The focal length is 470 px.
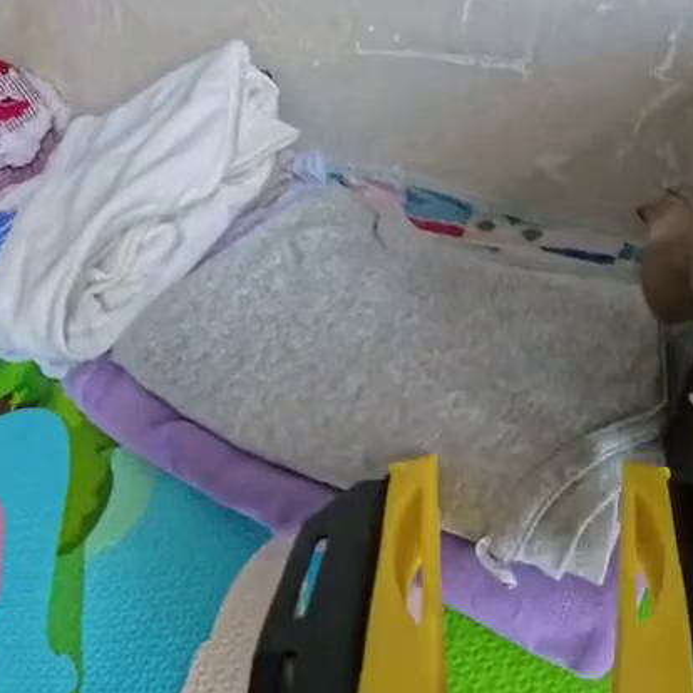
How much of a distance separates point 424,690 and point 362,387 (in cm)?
25.5

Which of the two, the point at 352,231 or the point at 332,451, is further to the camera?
the point at 352,231

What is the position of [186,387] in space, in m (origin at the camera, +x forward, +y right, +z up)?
(0.339, -0.114, -0.024)

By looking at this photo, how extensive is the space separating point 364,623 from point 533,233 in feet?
1.690

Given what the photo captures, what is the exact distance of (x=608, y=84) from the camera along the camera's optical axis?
0.383 meters

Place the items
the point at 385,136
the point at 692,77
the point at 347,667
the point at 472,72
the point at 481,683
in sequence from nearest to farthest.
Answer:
the point at 347,667
the point at 481,683
the point at 692,77
the point at 472,72
the point at 385,136

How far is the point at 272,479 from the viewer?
0.272 meters

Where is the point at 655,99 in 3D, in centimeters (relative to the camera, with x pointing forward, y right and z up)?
(36.4, 26.1, 25.6)

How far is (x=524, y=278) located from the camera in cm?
37.2

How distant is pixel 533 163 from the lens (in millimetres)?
477

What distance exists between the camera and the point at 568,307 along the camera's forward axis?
0.328 m

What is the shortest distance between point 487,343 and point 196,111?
33.4 cm

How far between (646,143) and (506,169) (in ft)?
0.508

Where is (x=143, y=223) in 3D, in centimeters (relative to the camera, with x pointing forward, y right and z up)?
(38.3, -16.7, 10.2)

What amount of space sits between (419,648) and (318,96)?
0.610 m

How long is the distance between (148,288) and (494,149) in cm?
36.6

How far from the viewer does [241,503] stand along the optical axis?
0.275 metres

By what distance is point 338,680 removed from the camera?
2.44 inches

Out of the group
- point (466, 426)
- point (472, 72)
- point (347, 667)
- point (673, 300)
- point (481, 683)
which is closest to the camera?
point (347, 667)

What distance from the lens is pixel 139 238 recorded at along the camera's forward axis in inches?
15.05

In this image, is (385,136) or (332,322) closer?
(332,322)

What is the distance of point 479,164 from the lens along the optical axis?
514mm

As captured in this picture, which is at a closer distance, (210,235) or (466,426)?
(466,426)
